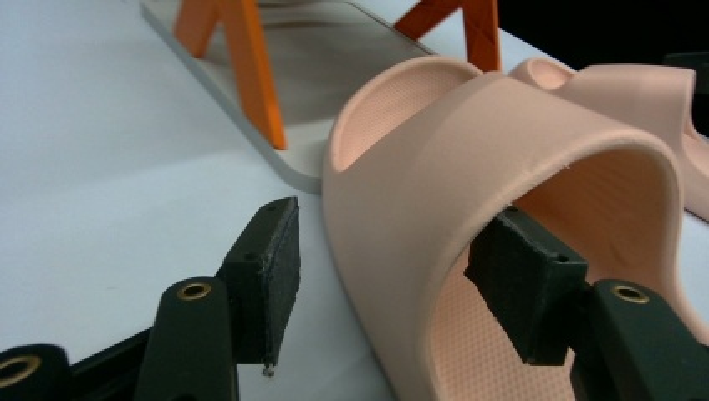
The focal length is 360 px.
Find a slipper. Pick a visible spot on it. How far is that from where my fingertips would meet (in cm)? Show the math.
Where the fingertips would meet: at (385, 224), depth ~ 11.4 cm
Slipper: at (428, 166), depth ~ 10.1 cm
Ahead = object depth - fingertip depth = 10.1 - 11.4 = -1.3 cm
Right of the fingertips ~ 1.1 cm
Down from the fingertips ~ -1.7 cm
Straight-line distance = sqrt(ahead**2 + right**2 + down**2) = sqrt((-1.3)**2 + 1.1**2 + (-1.7)**2) = 2.4 cm
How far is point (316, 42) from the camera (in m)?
0.33
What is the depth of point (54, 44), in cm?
23.9
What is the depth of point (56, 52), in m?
0.23
